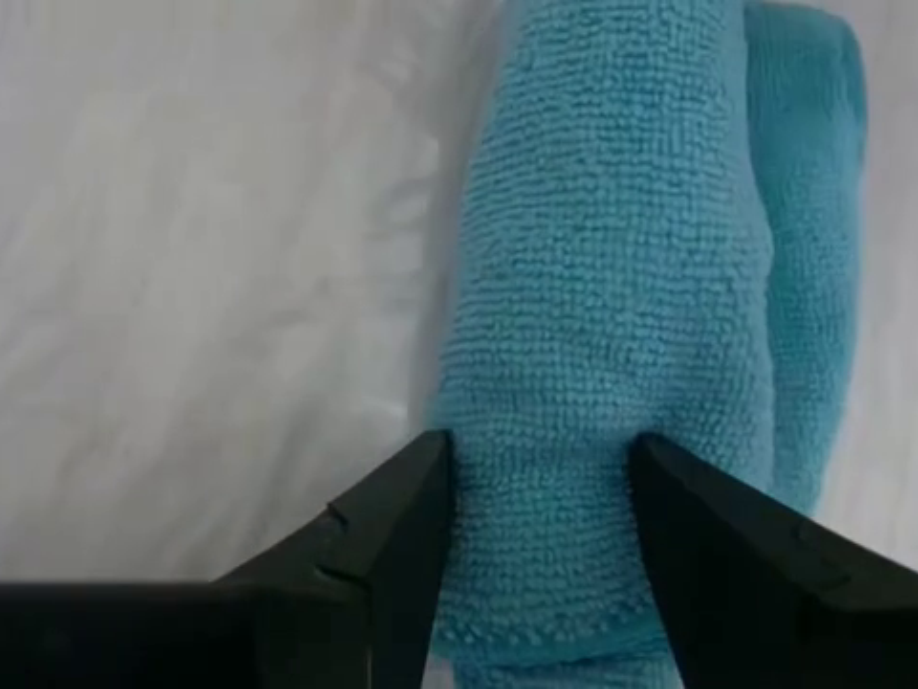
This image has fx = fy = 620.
**How far are the fingers' ends from the cloth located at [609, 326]? Round it.**
Something like 3 cm.

